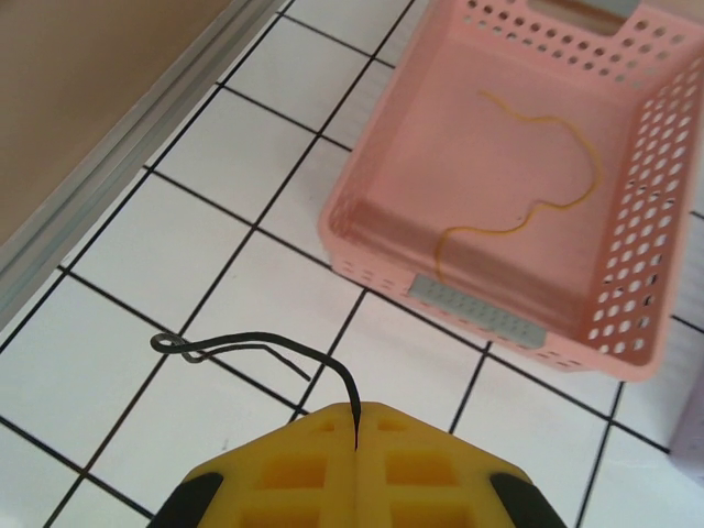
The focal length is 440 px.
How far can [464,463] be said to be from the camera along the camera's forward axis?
0.067 metres

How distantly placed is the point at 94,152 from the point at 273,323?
0.205m

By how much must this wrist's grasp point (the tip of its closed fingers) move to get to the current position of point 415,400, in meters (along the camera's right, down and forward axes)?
(0.044, 0.060, 0.211)

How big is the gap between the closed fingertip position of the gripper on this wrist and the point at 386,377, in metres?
0.221

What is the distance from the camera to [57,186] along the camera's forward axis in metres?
0.342

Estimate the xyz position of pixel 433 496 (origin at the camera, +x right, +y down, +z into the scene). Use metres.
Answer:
(0.011, 0.031, 0.059)

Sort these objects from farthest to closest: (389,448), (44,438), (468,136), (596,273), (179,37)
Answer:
(179,37) > (468,136) > (596,273) > (44,438) > (389,448)

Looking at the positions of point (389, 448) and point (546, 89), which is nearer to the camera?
point (389, 448)

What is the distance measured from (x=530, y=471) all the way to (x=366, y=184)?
0.777 ft

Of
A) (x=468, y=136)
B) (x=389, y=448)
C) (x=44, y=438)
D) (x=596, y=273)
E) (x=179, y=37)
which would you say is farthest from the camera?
(x=179, y=37)

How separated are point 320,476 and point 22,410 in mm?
307

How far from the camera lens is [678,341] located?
0.331 m

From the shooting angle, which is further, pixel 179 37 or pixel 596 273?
pixel 179 37

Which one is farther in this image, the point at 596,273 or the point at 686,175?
the point at 596,273

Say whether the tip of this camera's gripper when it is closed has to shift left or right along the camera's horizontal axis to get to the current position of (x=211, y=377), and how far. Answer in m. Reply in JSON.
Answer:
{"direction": "left", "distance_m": 0.097}

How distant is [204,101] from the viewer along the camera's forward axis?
0.376 metres

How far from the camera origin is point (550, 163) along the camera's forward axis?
37.2cm

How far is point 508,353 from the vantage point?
12.59 inches

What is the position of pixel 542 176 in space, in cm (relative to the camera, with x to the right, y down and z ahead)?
(16.4, -7.6, 36.7)

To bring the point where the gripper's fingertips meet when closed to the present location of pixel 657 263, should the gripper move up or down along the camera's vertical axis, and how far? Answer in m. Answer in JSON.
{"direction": "up", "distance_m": 0.036}

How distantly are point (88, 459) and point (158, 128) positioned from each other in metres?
0.256

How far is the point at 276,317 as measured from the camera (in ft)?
1.043

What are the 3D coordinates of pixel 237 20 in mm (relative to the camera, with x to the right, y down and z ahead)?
(-108, -235, 413)

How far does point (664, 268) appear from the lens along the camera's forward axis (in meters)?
0.264

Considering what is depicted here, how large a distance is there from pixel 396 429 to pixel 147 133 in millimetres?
363

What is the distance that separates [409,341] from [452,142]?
176 millimetres

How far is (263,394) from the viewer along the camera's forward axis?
30.0cm
